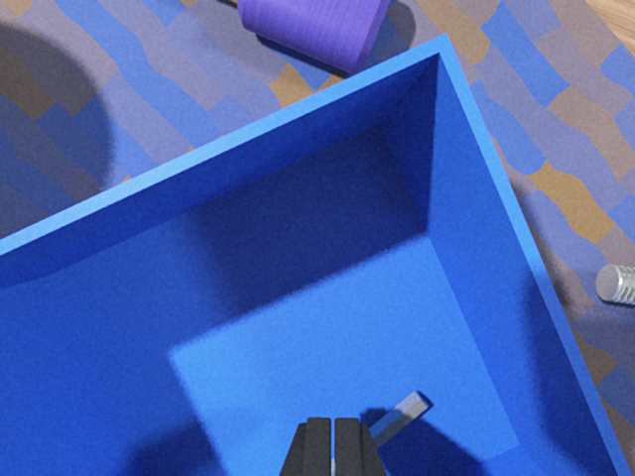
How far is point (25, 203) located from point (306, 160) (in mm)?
92

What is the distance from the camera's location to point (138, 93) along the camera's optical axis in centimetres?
14.7

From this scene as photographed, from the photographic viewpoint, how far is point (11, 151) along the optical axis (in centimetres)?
14.8

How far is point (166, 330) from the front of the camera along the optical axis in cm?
15.0

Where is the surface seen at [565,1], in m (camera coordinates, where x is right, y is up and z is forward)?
(0.079, 0.075, 0.146)

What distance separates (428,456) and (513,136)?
110 mm

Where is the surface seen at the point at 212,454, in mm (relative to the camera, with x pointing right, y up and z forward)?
(-35, -72, 153)

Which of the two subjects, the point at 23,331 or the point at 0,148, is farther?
the point at 0,148

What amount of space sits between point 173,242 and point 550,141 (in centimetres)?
12.7

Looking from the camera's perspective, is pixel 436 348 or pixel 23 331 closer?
pixel 23 331

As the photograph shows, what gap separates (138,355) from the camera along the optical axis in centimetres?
15.1

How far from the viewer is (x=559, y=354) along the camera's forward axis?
0.084 meters

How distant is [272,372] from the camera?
0.151m

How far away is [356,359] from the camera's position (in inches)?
5.96

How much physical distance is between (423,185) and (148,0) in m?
0.104

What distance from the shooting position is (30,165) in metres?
0.148
